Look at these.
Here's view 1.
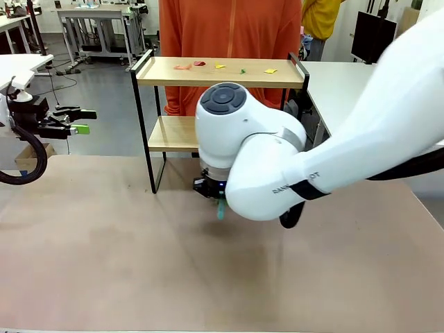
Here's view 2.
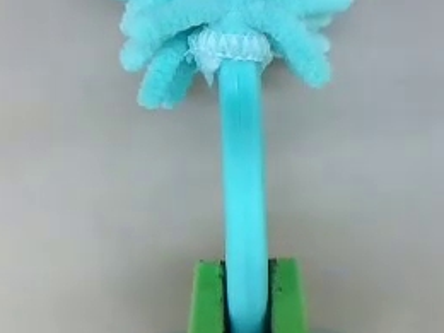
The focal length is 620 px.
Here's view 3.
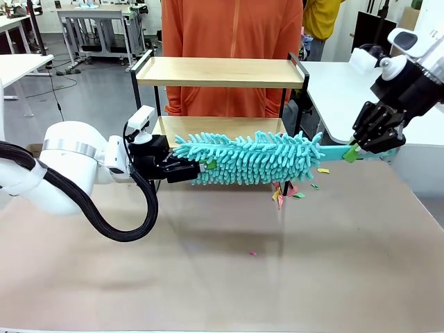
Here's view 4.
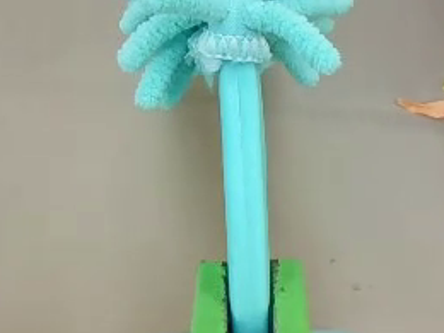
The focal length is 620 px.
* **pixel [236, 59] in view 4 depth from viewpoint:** 5.1 inches
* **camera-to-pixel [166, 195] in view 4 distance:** 16.8 inches
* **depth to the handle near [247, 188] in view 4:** 5.2 inches
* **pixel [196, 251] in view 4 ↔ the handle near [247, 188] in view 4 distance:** 11.8 inches
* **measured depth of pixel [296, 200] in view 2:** 9.3 inches
